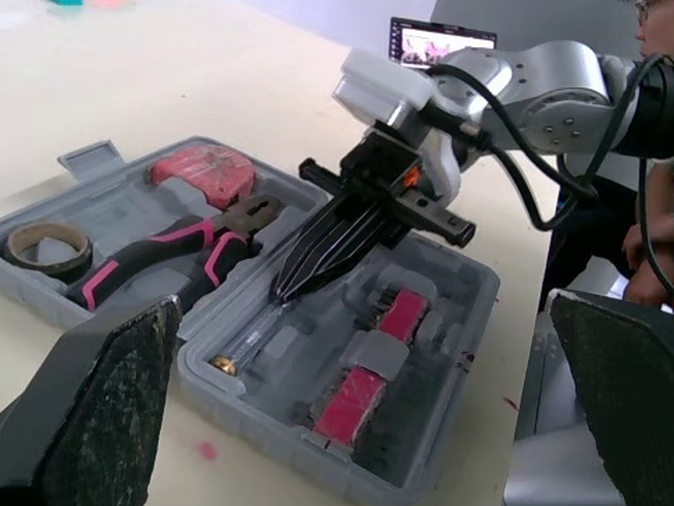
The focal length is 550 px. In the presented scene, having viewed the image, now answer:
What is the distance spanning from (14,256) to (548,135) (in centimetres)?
29.4

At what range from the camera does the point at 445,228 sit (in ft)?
0.908

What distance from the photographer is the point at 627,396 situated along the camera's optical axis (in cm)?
8.1

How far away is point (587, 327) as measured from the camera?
0.094 meters

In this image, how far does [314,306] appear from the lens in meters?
0.286

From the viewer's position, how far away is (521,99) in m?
0.312

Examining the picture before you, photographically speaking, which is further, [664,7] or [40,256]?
[664,7]

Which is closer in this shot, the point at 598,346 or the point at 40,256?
the point at 598,346

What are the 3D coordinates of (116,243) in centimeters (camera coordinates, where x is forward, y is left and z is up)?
(28.2, 11.5, 0.5)

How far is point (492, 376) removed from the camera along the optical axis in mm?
294

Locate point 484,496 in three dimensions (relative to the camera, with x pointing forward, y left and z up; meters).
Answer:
(0.230, -0.062, -0.103)

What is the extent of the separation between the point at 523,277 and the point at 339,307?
159 millimetres

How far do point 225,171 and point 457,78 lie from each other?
156 millimetres

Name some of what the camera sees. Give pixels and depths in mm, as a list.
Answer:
- grey plastic tool case (448, 307): 321 mm
- pink tape measure (202, 173): 351 mm
- brownish tape roll (50, 268): 250 mm

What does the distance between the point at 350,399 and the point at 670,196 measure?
97.0 centimetres

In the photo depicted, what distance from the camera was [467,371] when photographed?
26.7 centimetres

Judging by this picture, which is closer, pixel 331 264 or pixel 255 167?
pixel 331 264

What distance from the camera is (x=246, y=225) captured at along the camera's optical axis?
321 mm
